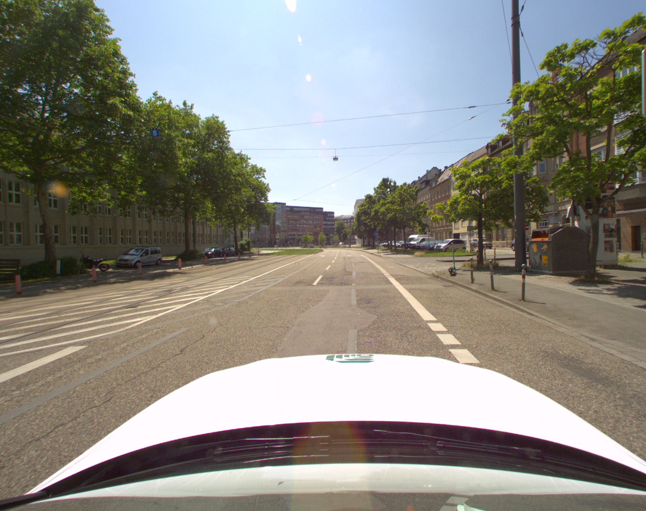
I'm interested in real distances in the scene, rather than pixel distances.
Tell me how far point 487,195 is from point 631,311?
370 inches

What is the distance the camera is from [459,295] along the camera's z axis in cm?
822

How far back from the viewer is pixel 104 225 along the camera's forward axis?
36917mm

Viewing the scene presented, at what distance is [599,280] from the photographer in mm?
8361

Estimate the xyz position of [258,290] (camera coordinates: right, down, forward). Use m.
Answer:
(-2.06, 1.12, 9.84)

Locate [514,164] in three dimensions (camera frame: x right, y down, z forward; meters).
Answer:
(7.26, -3.40, 10.38)

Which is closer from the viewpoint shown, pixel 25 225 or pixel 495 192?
pixel 495 192

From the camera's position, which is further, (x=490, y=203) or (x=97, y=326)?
(x=490, y=203)

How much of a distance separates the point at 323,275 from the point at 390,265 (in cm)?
636

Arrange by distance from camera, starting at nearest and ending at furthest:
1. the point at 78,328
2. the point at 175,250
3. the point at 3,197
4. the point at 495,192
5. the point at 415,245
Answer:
the point at 78,328 → the point at 495,192 → the point at 3,197 → the point at 415,245 → the point at 175,250

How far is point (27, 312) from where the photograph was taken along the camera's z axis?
7886 millimetres

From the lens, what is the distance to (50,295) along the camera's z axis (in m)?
10.7

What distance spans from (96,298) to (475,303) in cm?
1107

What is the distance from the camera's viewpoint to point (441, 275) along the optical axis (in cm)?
1235

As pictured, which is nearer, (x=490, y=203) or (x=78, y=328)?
(x=78, y=328)

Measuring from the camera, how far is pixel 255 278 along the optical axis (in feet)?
43.4

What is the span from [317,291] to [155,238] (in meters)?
44.7

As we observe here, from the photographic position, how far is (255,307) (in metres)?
7.31

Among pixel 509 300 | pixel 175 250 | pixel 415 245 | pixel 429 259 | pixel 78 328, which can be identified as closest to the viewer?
pixel 78 328

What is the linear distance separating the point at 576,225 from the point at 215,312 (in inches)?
484

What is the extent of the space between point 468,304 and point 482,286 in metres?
2.34

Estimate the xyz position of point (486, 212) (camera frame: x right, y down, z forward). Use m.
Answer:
(7.92, -2.05, 13.51)

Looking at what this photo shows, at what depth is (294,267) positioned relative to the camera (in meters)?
18.7
